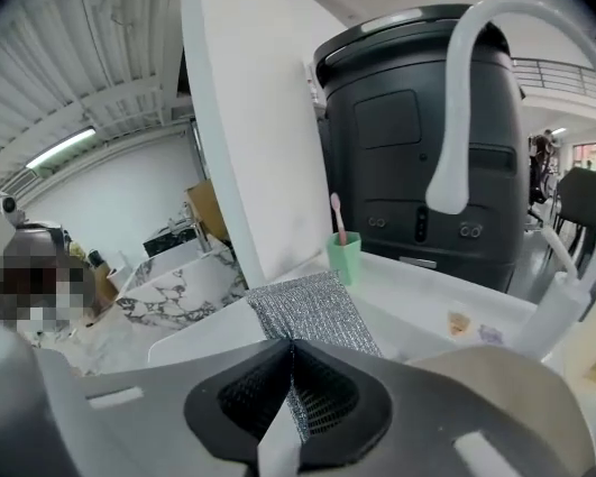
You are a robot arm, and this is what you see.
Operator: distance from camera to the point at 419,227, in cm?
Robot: 37.5 centimeters
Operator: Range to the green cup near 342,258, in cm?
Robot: 30.1 centimeters
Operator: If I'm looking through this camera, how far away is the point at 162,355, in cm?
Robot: 20.7 centimeters
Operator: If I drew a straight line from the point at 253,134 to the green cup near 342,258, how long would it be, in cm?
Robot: 30.3 centimeters
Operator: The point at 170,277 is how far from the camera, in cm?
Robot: 50.4 centimeters
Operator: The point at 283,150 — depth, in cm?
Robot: 36.2 centimeters
